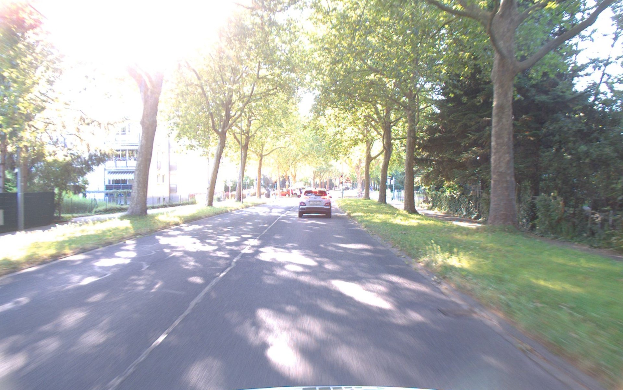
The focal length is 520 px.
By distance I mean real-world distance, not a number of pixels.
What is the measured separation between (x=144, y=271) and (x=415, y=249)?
19.6 ft

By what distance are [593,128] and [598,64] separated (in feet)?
9.72

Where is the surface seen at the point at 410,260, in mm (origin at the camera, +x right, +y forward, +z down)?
(2015, 11199, 1402)

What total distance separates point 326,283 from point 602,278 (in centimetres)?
414

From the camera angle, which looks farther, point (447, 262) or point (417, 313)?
point (447, 262)

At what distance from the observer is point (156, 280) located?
28.1ft

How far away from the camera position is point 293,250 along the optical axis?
12862mm

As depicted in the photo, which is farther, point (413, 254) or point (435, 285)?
point (413, 254)

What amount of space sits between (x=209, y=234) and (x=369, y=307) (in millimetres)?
11198

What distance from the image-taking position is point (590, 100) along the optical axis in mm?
24841

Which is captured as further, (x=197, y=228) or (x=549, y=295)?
(x=197, y=228)

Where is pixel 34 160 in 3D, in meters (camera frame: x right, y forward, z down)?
(-14.96, 27.81, -1.61)

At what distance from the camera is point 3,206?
24.0 metres

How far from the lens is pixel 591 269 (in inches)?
335

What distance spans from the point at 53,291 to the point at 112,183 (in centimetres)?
5526

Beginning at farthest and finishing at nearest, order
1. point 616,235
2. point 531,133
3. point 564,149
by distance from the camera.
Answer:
point 564,149 → point 531,133 → point 616,235

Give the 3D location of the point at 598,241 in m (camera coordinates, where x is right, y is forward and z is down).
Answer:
(10.30, 19.14, 1.72)

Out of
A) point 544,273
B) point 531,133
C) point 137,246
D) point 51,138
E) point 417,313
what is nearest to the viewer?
point 417,313

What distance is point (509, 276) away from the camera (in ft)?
26.1

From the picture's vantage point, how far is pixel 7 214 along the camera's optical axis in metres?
24.5

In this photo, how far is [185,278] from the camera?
8.87 metres

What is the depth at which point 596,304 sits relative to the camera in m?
5.86

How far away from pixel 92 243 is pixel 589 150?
19.8 metres
